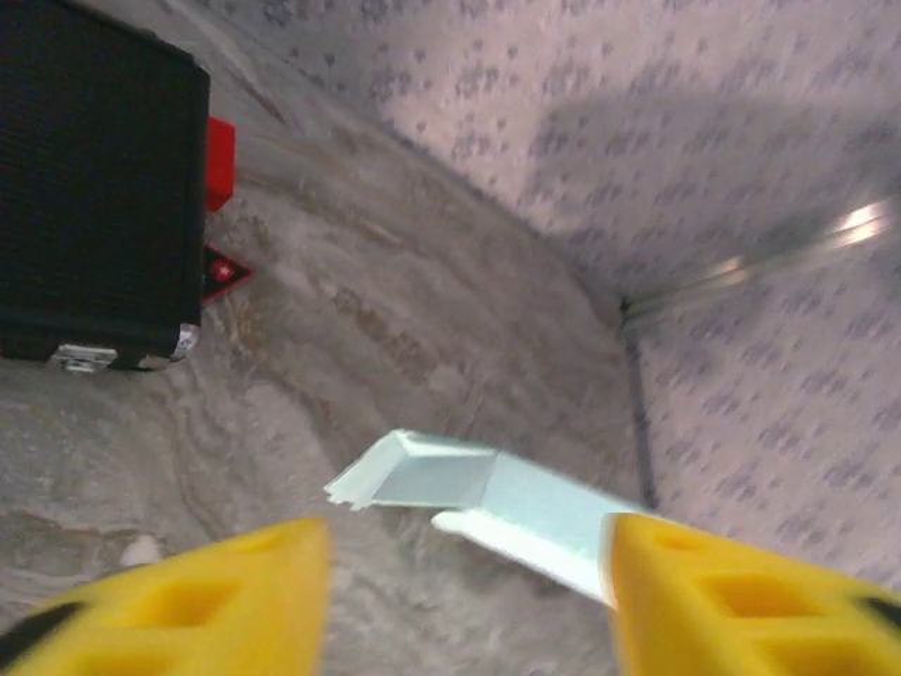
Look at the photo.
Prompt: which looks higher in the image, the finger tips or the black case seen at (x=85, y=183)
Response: The black case seen at (x=85, y=183) is higher in the image.

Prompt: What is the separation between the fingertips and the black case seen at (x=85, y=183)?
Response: Around 30.0 centimetres to the black case seen at (x=85, y=183).

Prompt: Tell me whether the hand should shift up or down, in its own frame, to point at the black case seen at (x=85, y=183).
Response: In the end effector's frame, the vertical direction toward the black case seen at (x=85, y=183) is up.

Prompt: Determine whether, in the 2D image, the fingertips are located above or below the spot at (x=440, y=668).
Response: In the 2D image, the fingertips are above the spot at (x=440, y=668).

